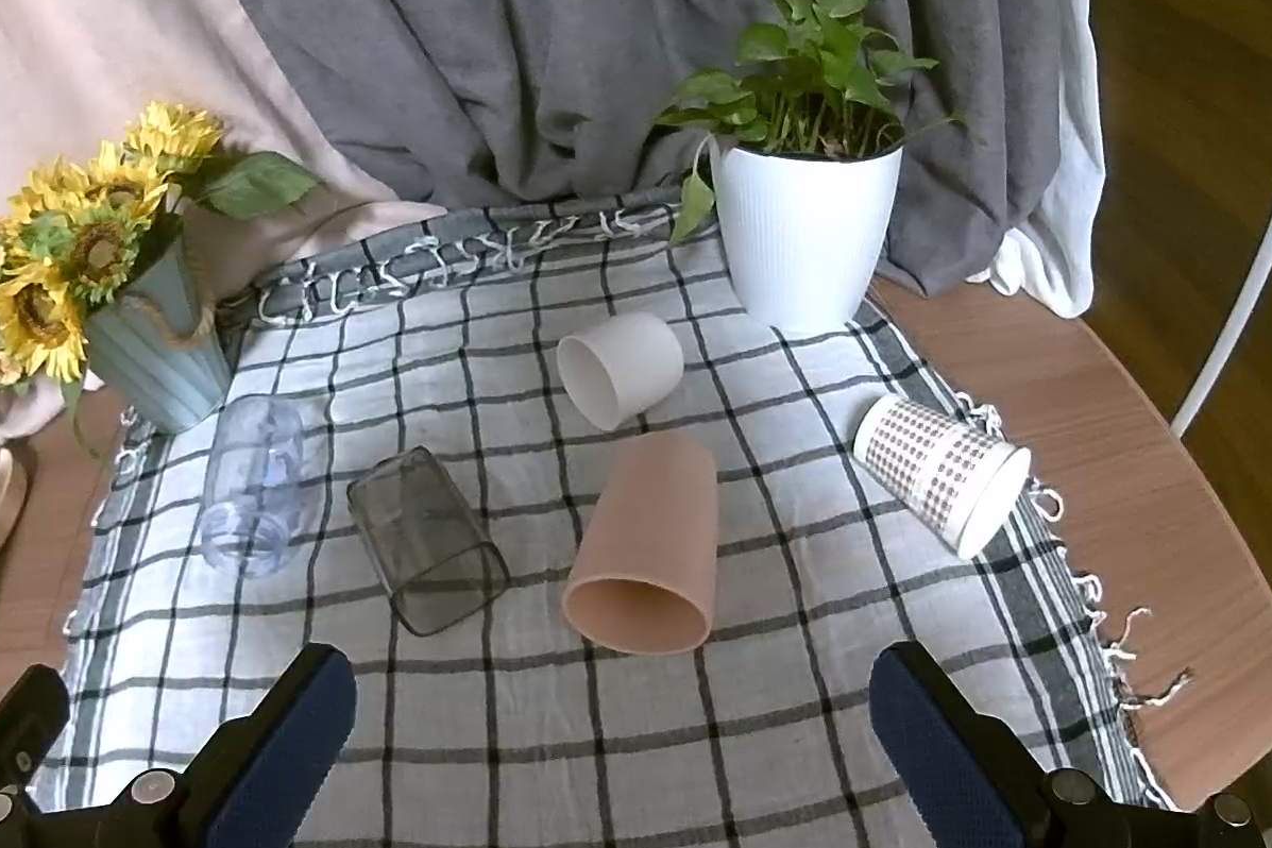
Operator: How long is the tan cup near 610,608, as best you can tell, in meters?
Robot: A ruler laid along the tan cup near 610,608 would read about 0.121 meters.
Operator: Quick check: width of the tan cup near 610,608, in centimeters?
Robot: A grasp on the tan cup near 610,608 requires a jaw opening of about 6.6 centimeters.
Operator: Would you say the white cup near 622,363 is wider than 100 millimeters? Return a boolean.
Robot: false
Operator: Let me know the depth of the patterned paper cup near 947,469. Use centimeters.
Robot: The distance from the camera to the patterned paper cup near 947,469 is 32.2 centimeters.
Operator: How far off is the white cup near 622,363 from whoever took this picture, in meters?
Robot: The range from the camera to the white cup near 622,363 is 0.407 meters.
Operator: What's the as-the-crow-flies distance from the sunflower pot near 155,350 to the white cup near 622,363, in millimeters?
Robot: The 3D distance between the sunflower pot near 155,350 and the white cup near 622,363 comes to 387 millimeters.
